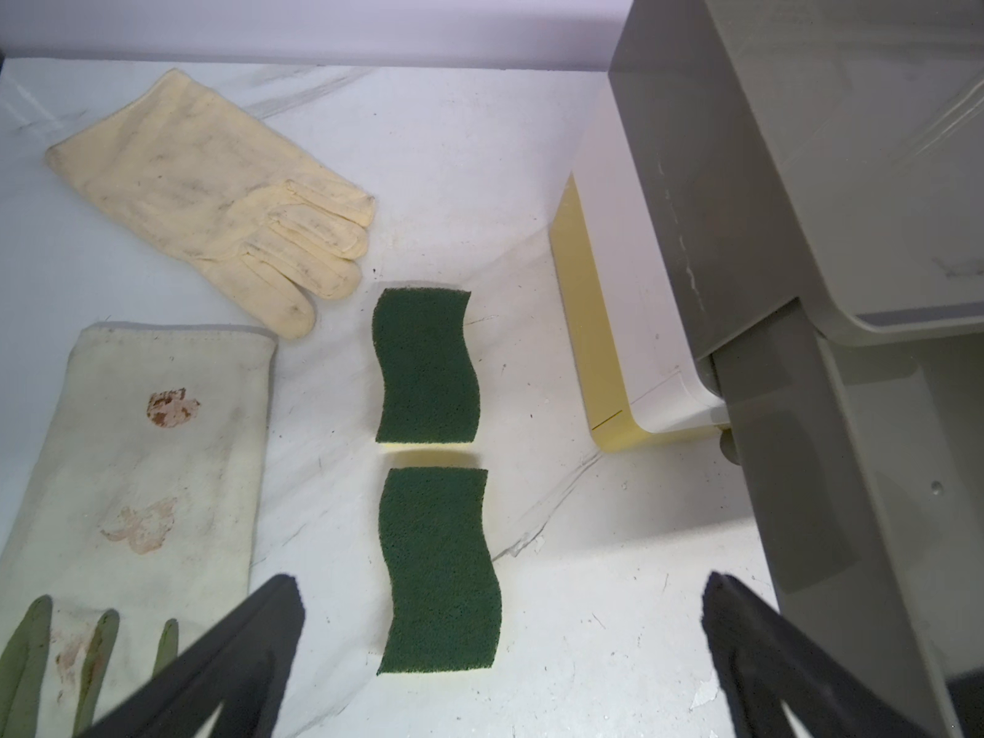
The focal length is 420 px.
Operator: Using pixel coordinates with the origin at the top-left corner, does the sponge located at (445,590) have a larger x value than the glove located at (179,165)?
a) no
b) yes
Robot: b
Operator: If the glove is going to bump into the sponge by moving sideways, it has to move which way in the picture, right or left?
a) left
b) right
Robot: b
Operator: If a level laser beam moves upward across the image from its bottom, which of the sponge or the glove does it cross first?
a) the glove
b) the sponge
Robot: b
